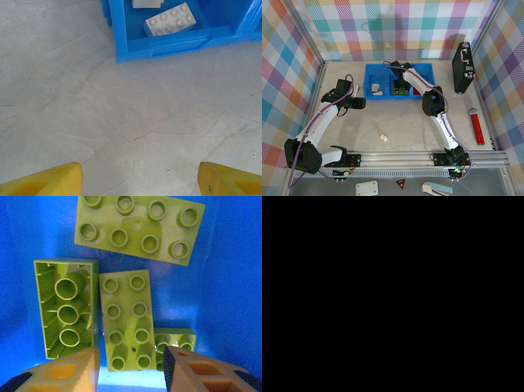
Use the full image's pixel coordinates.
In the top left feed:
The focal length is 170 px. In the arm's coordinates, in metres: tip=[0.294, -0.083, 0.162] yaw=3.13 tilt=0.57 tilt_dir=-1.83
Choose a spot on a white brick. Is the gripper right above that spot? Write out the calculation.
White brick: at (171, 19)
Going straight down, the gripper lands at: (122, 141)
Error right in the picture ≈ 0.061 m
Error up in the picture ≈ 0.161 m
Picture right, in the arm's axes = (cos(yaw), sin(yaw)) = (cos(3.13), sin(3.13)) = (-1.000, 0.012)
Picture up, in the arm's axes = (-sin(yaw), cos(yaw)) = (-0.012, -1.000)
Move = error right × picture right + error up × picture up = 0.061 × (-1.000, 0.012) + 0.161 × (-0.012, -1.000) = (-0.063, -0.160) m
Target = tip + move = (0.294, -0.083) + (-0.063, -0.160) = (0.231, -0.243) m
Length of the move = √((-0.063)² + (-0.160)²) = 0.172 m
Lined up (within 0.02 m)? 0.172 ≥ 0.02, so no
